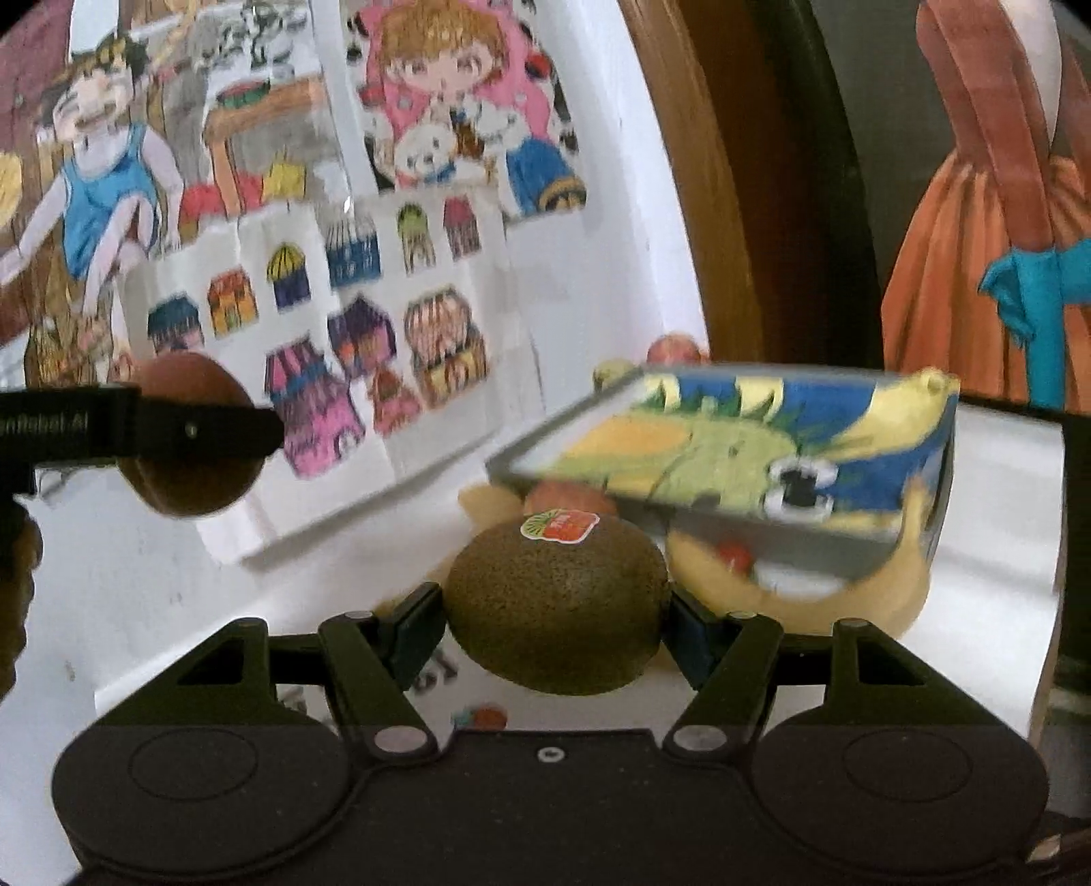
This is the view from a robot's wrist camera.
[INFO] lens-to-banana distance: 18.6 cm
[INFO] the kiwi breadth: 5.4 cm
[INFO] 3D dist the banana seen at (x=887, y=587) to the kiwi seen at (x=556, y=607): 16.8 cm
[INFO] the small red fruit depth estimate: 27.6 cm
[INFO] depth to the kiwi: 10.9 cm
